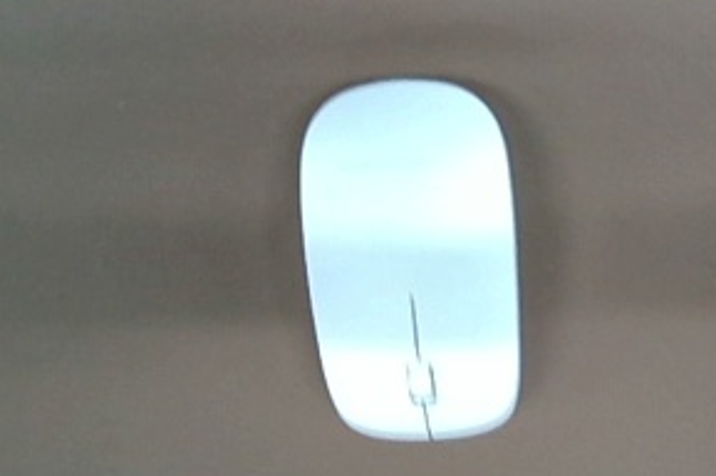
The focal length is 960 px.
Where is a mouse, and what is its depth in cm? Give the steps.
Position in the image: (407, 179)
Opposite edges: (306, 265), (516, 253)
Apparent span = √((516 - 306)² + (265 - 253)²) = 210 px
Actual span ≈ 6.0 cm
Depth = focal length · actual span / apparent span = 960 · 6.0 / 210 = 27.4 cm
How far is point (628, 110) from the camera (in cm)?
27.1
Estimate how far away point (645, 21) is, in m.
0.26
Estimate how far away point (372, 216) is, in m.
0.27
